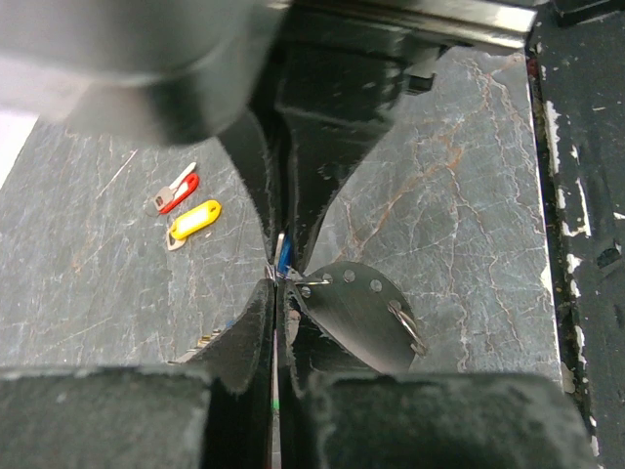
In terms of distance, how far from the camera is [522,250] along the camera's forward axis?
20.8cm

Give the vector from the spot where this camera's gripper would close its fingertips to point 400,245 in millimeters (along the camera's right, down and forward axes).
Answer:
(62, -13, 92)

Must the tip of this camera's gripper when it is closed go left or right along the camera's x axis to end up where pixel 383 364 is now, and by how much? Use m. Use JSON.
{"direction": "right", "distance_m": 0.036}

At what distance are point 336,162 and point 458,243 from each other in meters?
0.135

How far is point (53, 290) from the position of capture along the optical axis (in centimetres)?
40.2

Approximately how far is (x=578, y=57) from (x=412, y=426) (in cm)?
27.4

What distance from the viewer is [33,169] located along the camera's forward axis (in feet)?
1.885

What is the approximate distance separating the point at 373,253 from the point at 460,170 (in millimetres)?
67

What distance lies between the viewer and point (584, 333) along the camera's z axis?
0.595 ft

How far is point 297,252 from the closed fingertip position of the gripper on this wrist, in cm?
2.0

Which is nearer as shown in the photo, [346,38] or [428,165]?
[346,38]

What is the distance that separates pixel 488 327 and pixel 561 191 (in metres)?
0.076

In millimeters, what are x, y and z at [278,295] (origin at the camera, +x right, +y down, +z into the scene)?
(-10, 18, 125)

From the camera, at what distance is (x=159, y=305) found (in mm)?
316

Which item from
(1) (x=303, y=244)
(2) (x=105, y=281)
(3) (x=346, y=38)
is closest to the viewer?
(3) (x=346, y=38)

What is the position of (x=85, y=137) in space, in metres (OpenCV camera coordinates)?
(-0.299, -0.128, 0.534)

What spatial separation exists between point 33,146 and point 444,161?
630mm

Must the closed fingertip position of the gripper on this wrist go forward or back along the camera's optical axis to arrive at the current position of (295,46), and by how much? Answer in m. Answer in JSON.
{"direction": "back", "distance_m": 0.073}

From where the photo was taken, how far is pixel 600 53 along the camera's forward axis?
23.5 cm

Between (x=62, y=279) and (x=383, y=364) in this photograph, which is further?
(x=62, y=279)

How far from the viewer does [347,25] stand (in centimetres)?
7.1

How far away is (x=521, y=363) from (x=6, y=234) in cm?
59.9

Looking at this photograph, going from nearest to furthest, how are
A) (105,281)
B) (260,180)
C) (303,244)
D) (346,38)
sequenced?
(346,38)
(260,180)
(303,244)
(105,281)

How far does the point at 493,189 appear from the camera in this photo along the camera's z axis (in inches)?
9.04

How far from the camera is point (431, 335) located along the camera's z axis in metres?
0.211

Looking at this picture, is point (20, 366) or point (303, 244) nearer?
point (303, 244)

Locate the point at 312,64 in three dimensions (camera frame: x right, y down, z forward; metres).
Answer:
(0.000, -0.030, 0.075)
